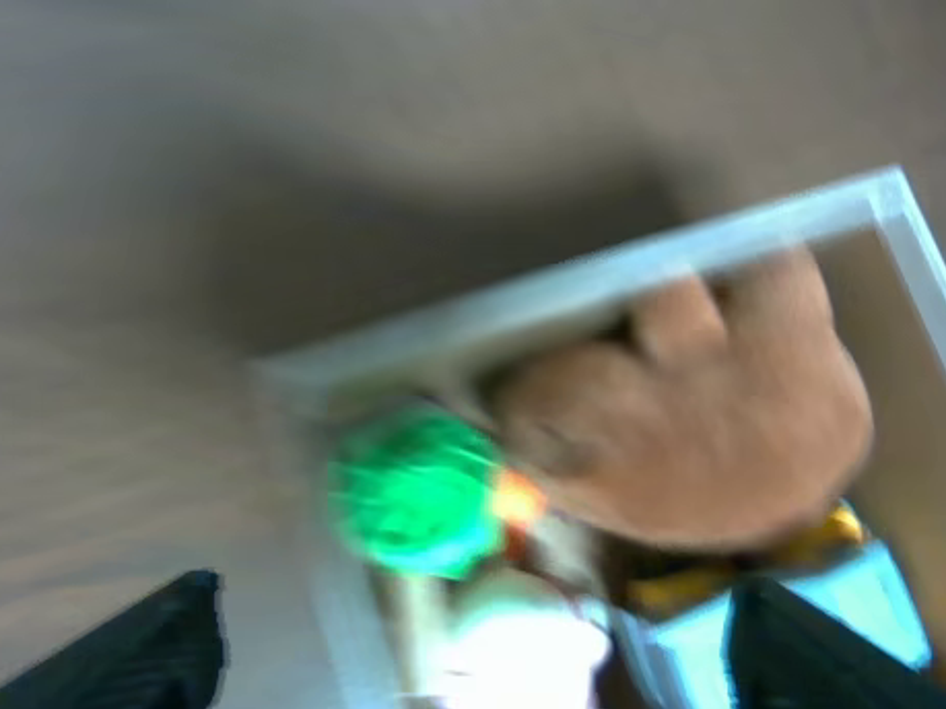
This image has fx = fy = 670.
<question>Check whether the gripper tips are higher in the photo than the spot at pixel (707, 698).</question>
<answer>Yes</answer>
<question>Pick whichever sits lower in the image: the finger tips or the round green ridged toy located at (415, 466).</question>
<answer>The finger tips</answer>
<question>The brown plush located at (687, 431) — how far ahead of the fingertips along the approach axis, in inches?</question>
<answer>4.0 in</answer>
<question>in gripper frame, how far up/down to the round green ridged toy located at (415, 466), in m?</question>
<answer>Down 0.041 m</answer>
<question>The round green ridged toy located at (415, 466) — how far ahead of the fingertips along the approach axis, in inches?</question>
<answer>3.8 in</answer>
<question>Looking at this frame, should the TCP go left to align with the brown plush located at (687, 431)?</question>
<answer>No</answer>
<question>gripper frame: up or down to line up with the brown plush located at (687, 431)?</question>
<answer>Down</answer>
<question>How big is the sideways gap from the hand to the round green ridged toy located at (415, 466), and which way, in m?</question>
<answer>Left 0.014 m</answer>
